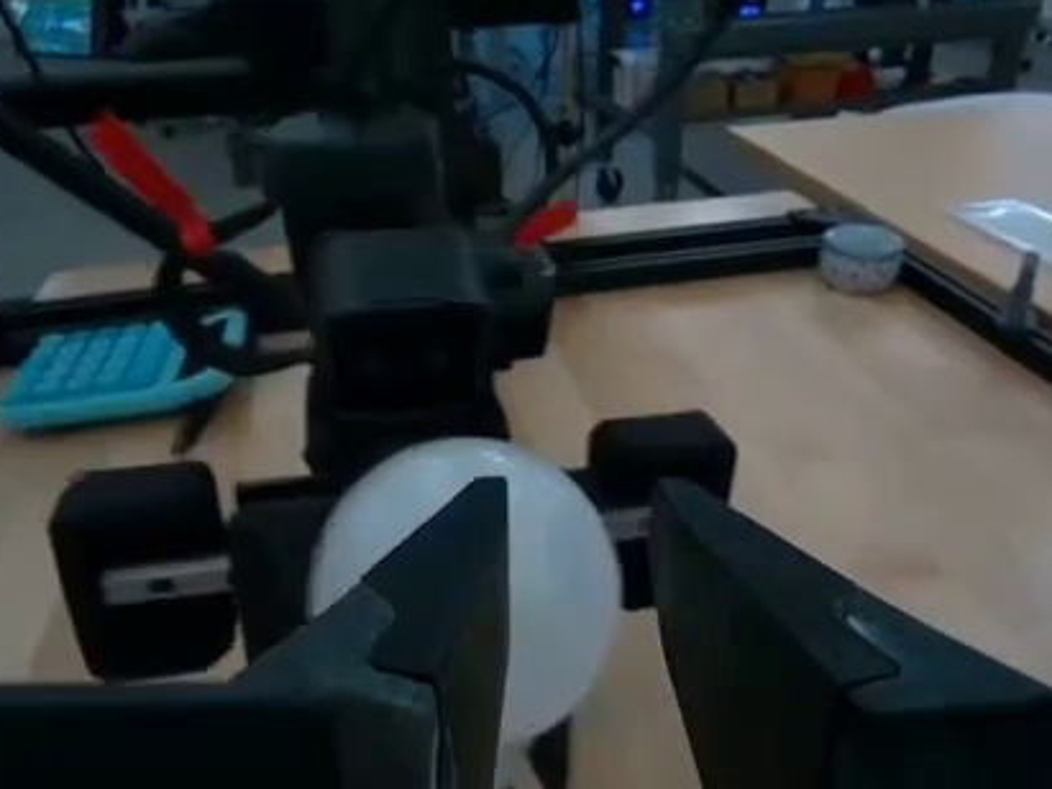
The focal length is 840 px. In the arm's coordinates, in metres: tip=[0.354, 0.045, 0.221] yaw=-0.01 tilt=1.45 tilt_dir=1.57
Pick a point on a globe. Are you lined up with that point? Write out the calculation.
Globe: pixel (561, 587)
Spot straight below the gripper: below the picture
Offset right in the picture ~ -0.003 m
Offset up in the picture ~ 0.022 m
Picture right, in the arm's axes = (cos(yaw), sin(yaw)) = (cos(-0.01), sin(-0.01)) = (1.000, -0.010)
Picture up, in the arm's axes = (-sin(yaw), cos(yaw)) = (0.010, 1.000)
Move = offset right * picture right + offset up * picture up = -0.003 * (1.000, -0.010) + 0.022 * (0.010, 1.000) = (-0.003, 0.022) m
Target = tip + move = (0.354, 0.045) + (-0.003, 0.022) = (0.351, 0.067) m
Distance to move = sqrt((-0.003)**2 + 0.022**2) = 0.022 m
Lined up (within 0.02 m)? 0.022 >= 0.02, so no
